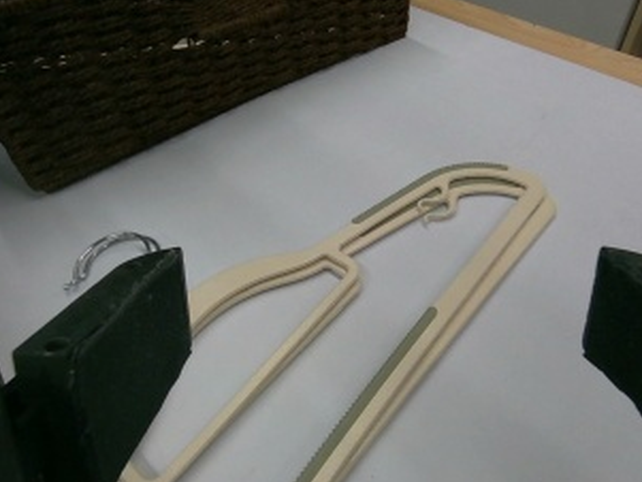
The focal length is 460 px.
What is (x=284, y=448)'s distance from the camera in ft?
0.686

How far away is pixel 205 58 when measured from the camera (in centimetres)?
35.6

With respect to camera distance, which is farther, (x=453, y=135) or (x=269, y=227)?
(x=453, y=135)

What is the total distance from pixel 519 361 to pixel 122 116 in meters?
0.308

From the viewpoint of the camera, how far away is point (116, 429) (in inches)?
2.73

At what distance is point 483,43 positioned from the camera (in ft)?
1.495

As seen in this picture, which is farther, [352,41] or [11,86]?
[352,41]

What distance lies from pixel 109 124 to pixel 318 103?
6.57 inches

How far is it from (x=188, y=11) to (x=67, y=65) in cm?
8.9

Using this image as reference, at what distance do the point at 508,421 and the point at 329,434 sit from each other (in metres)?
0.082

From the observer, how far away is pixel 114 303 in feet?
0.239

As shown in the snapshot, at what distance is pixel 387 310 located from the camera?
0.833 ft

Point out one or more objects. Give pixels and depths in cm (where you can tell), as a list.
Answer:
- brown wicker basket (193, 56): 34.9 cm
- hanger (342, 267)
- hook (105, 246): 30.5 cm

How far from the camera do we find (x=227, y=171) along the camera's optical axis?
34.8 cm

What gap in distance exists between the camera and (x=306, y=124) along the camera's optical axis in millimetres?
381

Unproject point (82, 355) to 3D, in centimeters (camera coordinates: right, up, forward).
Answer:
(-3.1, -1.5, 6.2)

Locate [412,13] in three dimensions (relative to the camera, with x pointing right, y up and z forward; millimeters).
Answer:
(104, 256, 515)
